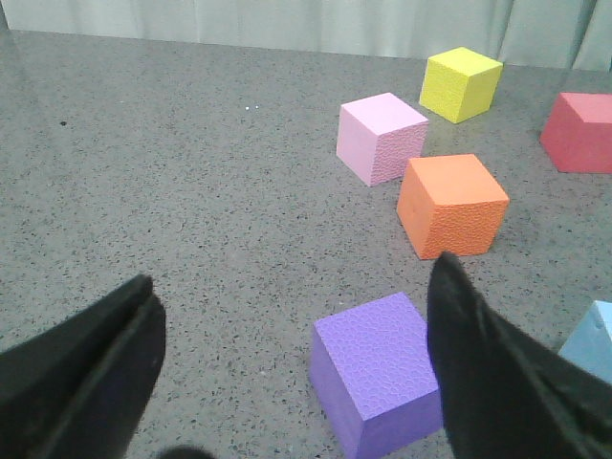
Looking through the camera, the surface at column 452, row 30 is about 0.672 meters away.
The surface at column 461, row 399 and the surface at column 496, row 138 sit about 0.492 meters from each other.
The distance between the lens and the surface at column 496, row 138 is 0.537 meters.
